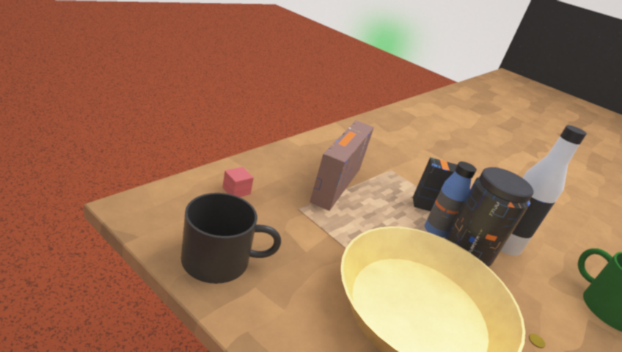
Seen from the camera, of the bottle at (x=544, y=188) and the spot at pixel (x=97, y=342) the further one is the spot at pixel (x=97, y=342).
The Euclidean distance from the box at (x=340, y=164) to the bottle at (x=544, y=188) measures 13 in.
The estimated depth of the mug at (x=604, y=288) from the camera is 25 in.
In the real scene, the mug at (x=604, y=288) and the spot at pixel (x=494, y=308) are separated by 8 in, point to point.
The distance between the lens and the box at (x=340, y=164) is 26 in.
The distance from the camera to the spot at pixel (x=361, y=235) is 24 in.
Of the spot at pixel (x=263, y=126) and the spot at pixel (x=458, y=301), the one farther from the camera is the spot at pixel (x=263, y=126).
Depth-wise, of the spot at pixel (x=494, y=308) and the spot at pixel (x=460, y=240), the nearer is the spot at pixel (x=494, y=308).
